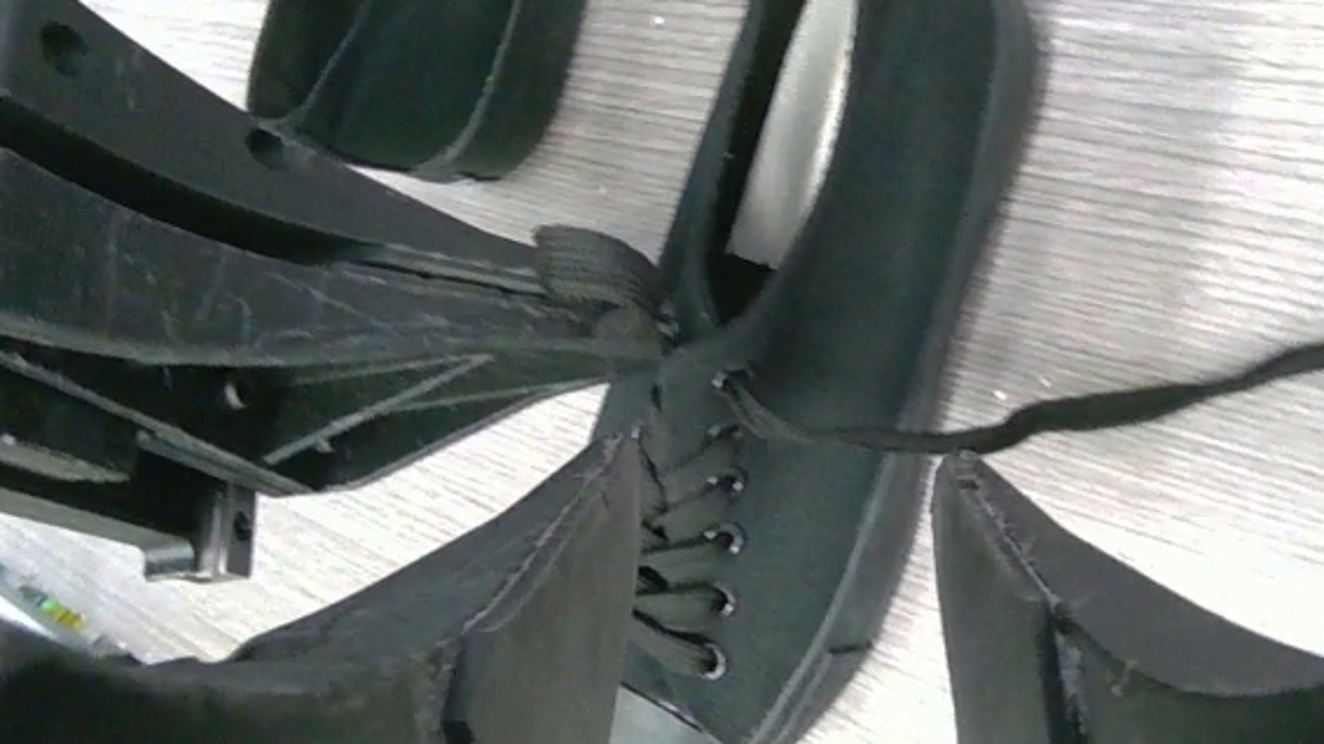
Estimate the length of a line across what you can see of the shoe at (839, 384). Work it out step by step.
Actual size ≈ 6.4 cm
Endpoints: (676, 330), (932, 415)
Apparent size = √((932 − 676)² + (415 − 330)²) = 270 px
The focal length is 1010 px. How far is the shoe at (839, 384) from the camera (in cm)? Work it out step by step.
Distance = focal length × actual size / apparent size = 1010 × 6.4 / 270 = 23.9 cm
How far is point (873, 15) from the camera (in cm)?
20.2
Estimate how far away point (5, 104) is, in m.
0.132
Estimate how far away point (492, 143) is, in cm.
30.3
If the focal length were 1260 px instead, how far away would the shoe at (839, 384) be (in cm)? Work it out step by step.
Distance = focal length × actual size / apparent size = 1260 × 6.4 / 270 = 29.9 cm
